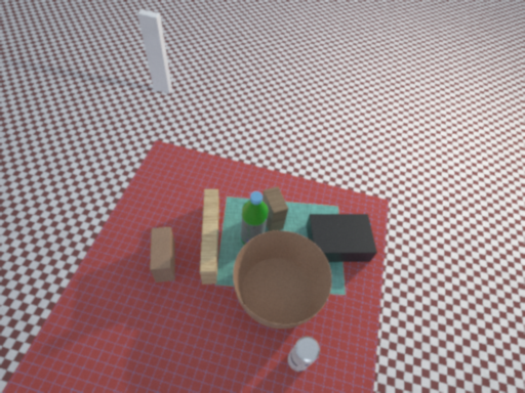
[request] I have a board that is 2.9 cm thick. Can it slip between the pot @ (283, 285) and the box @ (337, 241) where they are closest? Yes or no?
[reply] No.
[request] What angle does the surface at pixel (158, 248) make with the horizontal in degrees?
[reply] 0
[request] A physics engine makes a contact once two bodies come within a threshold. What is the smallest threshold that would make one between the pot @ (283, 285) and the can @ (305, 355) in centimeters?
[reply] 3.3
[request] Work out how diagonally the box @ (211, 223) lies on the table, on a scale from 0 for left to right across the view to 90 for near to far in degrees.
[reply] 87
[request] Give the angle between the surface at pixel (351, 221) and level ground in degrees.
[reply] 0
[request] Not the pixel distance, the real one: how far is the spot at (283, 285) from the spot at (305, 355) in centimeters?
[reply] 24.6
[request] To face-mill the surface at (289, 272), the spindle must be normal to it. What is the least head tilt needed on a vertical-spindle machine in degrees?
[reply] 0
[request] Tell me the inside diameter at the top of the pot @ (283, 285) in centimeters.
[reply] 24.4
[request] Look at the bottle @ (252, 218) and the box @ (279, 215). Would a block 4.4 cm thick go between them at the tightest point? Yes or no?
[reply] No.
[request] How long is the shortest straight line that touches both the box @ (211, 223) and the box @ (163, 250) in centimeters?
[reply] 7.5
